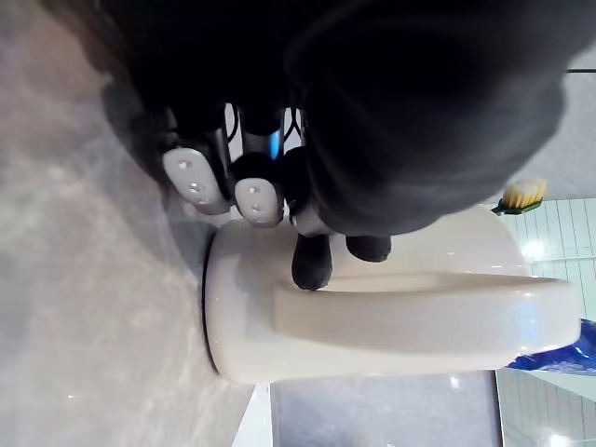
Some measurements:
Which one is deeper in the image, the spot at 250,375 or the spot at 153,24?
The spot at 250,375

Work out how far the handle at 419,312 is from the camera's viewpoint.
About 11.7 centimetres

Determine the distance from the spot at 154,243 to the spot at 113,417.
About 4.9 centimetres

